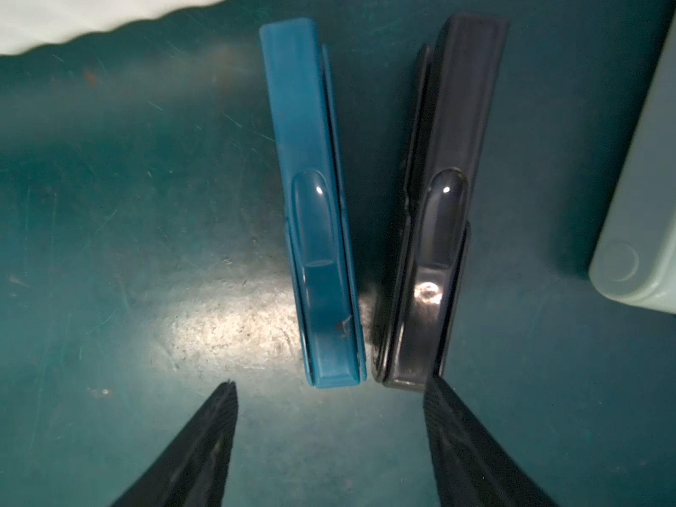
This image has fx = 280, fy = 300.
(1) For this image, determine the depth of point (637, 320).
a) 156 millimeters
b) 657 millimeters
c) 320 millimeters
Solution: a
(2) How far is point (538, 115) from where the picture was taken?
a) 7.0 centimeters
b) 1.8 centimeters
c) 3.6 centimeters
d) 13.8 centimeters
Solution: d
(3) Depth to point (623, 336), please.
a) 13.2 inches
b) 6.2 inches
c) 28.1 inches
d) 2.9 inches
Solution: b
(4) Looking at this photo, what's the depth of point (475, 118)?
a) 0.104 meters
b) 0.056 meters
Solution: a
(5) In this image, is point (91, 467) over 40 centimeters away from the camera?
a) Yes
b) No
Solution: b
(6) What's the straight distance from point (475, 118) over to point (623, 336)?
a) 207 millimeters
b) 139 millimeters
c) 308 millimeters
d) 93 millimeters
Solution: b
